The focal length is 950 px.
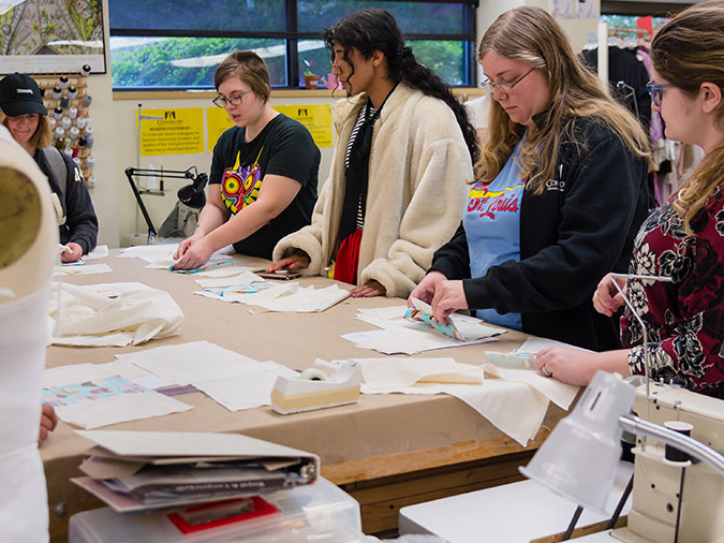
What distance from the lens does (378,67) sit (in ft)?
9.38

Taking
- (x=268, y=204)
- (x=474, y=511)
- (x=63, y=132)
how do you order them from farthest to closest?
(x=63, y=132), (x=268, y=204), (x=474, y=511)

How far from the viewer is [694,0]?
859 centimetres

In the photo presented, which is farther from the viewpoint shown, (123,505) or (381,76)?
(381,76)

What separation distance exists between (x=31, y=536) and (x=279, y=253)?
89.5 inches

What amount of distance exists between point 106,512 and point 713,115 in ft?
3.88

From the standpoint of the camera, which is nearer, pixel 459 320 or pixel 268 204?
pixel 459 320

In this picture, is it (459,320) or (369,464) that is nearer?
(369,464)

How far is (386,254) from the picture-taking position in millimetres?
2820

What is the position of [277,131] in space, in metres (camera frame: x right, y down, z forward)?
(-0.30, -0.50, 3.39)

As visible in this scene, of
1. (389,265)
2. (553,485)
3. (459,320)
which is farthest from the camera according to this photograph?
(389,265)

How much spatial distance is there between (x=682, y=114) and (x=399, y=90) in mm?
1249

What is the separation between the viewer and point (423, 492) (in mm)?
1762

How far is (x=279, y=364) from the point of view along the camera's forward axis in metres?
1.94

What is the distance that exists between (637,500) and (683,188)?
537 mm

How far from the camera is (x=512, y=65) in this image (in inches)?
86.8

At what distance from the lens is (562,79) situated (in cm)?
222

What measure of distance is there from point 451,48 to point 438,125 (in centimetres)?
531

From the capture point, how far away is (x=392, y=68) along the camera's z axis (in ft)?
9.43

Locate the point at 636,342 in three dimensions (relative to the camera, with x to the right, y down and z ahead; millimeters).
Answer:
(499, 130, 1771)

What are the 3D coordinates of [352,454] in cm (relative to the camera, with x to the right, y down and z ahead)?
(-2, 31, 163)

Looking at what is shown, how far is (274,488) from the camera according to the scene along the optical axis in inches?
45.5

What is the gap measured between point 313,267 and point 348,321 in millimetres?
755
